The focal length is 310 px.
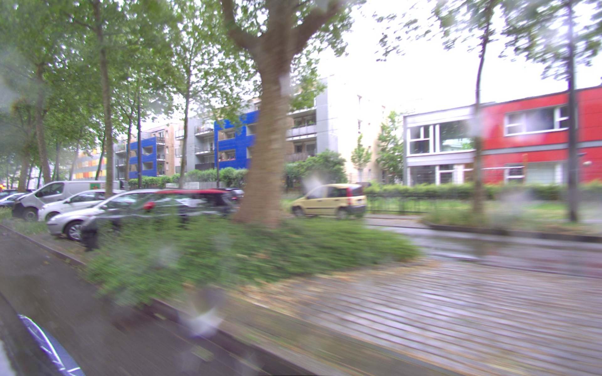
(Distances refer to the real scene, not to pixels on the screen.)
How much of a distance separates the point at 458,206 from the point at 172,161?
51.9m

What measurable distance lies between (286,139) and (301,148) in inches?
120

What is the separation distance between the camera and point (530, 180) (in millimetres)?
21157

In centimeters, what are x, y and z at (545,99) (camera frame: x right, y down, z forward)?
(1628, -554, 2044)

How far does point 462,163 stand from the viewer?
25.9 metres

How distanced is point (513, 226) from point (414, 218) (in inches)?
115

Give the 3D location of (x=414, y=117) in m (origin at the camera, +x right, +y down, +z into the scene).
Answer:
(10.64, -6.10, 28.26)

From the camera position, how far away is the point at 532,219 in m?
8.82

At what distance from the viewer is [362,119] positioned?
3672cm

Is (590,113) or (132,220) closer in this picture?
(132,220)

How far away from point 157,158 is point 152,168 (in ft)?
6.50

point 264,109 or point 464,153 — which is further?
point 464,153

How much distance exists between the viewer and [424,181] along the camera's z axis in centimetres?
2105

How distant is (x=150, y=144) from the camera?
56462 millimetres

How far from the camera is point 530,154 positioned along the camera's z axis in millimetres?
21023

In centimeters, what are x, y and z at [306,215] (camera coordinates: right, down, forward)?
(21, 58, 662)

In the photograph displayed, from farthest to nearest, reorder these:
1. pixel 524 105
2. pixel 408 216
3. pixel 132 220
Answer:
pixel 524 105, pixel 408 216, pixel 132 220

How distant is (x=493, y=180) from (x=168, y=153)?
4907 centimetres

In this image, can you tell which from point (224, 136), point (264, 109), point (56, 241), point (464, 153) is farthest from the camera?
point (224, 136)

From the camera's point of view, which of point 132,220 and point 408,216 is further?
point 408,216

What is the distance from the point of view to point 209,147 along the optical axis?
47.2 meters

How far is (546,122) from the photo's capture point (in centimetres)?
2052

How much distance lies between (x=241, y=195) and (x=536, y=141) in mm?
22859
